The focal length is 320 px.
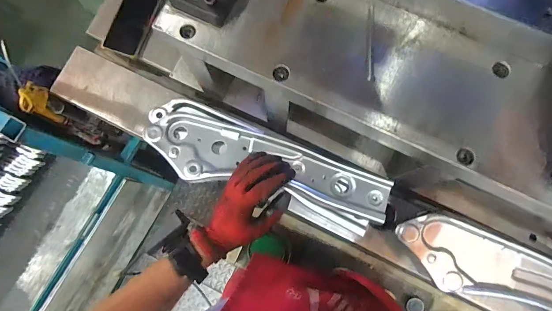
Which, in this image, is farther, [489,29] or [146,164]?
[146,164]

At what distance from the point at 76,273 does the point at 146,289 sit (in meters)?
0.724

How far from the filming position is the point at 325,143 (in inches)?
23.75

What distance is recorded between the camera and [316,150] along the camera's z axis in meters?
0.608

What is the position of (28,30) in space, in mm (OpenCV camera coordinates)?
(-1430, -720, 1837)

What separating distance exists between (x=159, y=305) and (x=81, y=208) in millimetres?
665

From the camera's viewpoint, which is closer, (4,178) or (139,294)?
(139,294)

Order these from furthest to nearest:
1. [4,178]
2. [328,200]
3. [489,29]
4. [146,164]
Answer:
1. [146,164]
2. [4,178]
3. [328,200]
4. [489,29]

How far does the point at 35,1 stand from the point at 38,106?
5.594 feet

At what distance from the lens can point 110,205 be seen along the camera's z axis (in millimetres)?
941

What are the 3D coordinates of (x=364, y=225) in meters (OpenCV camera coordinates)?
(0.153, 0.121, 0.562)

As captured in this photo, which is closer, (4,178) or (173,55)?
(173,55)

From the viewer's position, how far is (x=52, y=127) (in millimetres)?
857

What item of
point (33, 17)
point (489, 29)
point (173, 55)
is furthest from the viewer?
point (33, 17)

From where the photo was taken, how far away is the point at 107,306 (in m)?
0.399

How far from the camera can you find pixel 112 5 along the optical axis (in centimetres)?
66.8

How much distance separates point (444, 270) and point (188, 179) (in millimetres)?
438

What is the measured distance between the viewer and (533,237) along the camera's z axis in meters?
0.551

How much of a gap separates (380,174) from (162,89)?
0.445 meters

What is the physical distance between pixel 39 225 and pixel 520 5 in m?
1.166

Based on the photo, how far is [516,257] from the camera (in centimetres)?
51.6

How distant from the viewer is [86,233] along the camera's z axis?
0.910 m

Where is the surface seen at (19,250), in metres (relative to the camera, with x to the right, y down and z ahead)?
(-0.737, 0.273, 0.899)
